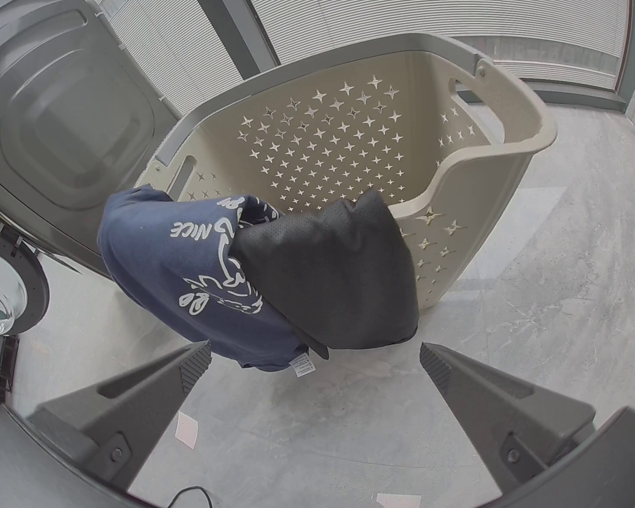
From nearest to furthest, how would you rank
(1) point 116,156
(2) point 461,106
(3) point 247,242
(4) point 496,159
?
(4) point 496,159
(3) point 247,242
(2) point 461,106
(1) point 116,156

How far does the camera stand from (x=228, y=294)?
0.16m

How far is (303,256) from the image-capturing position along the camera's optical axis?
141 mm

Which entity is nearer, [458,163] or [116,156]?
[458,163]

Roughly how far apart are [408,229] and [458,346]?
322 millimetres

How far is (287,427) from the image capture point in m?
0.36

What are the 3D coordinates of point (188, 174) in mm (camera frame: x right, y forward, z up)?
(-187, 284, 113)

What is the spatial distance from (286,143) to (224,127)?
4.11 inches

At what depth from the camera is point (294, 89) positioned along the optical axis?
0.26 meters

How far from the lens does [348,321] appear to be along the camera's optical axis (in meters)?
0.21

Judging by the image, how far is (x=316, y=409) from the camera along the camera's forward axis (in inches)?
14.29

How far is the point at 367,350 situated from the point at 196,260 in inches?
13.47

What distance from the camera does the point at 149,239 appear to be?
0.14 m

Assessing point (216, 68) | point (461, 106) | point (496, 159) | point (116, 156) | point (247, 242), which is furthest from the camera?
point (216, 68)

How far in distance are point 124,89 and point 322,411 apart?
716 millimetres

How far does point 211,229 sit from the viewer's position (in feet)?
0.45

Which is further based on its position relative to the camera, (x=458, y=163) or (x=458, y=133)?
(x=458, y=133)

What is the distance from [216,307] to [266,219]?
88 mm

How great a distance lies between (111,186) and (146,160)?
0.10 meters

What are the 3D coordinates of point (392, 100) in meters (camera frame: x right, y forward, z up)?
(0.109, 0.266, 0.214)

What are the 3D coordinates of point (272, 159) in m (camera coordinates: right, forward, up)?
(-0.080, 0.372, 0.165)

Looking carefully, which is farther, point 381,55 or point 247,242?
point 381,55

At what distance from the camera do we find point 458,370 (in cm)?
7.5
